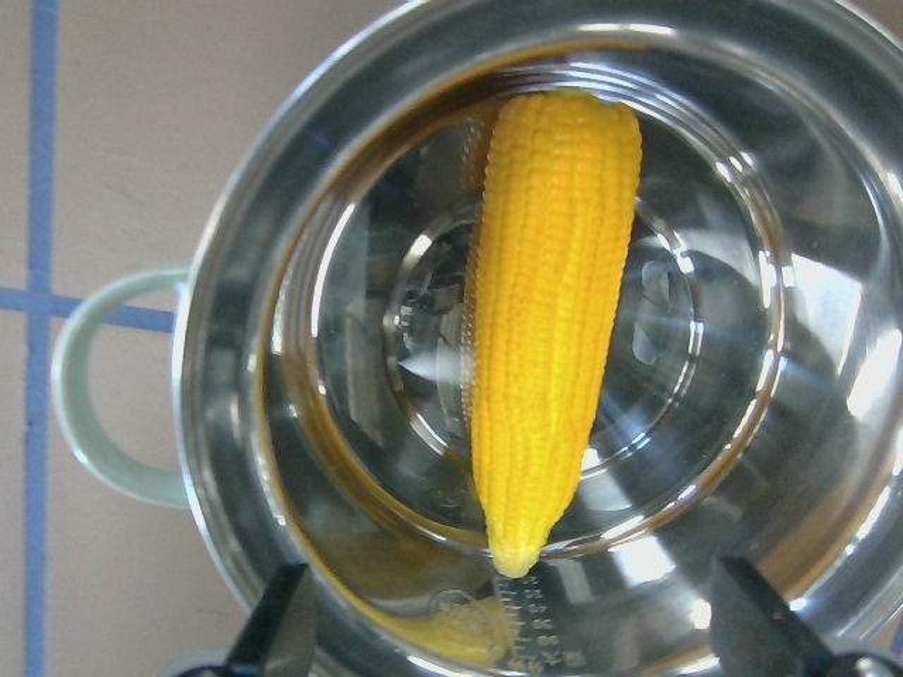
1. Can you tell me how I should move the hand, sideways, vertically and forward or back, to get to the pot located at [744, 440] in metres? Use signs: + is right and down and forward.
[0.10, -0.01, 0.10]
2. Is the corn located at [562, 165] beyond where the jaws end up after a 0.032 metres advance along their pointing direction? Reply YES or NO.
YES
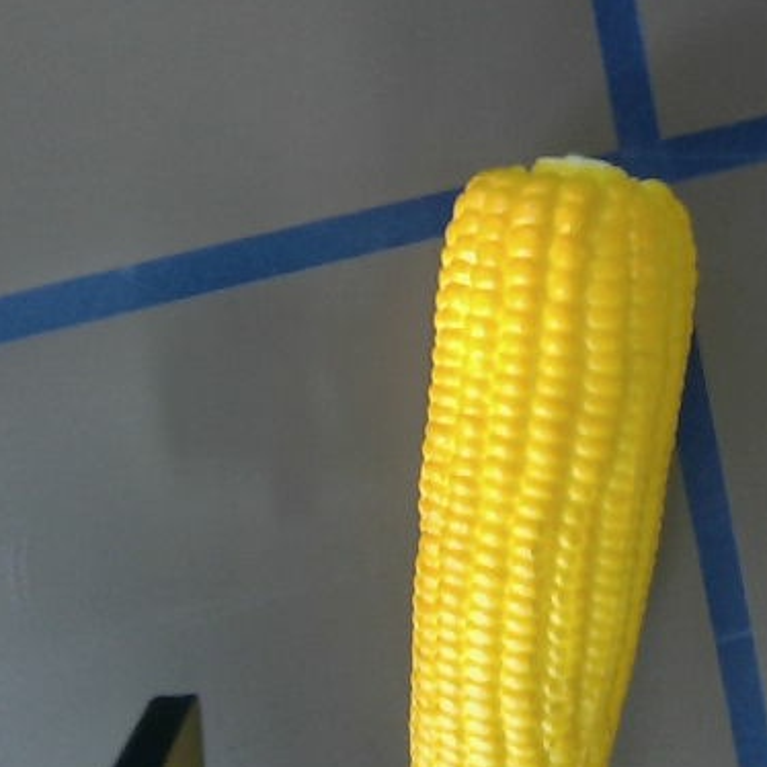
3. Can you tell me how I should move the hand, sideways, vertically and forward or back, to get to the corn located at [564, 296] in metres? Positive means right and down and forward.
[0.02, -0.07, 0.02]
